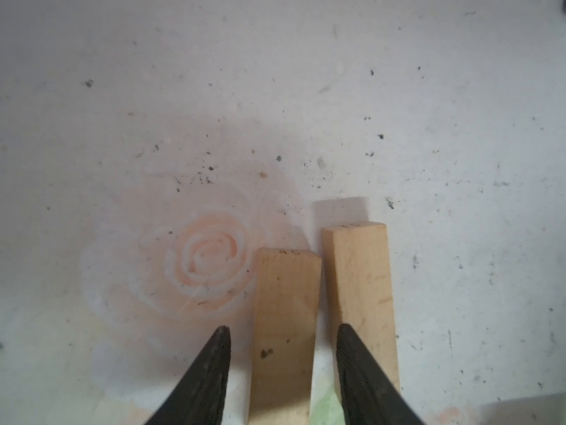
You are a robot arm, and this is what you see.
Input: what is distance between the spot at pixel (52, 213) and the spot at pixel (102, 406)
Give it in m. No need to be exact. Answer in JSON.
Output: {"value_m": 0.07}
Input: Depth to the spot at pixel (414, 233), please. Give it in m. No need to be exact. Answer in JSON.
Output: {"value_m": 0.12}
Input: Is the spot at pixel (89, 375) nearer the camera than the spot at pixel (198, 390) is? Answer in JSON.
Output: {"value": false}
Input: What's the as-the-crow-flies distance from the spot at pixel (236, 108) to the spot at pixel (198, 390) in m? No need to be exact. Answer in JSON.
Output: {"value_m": 0.09}
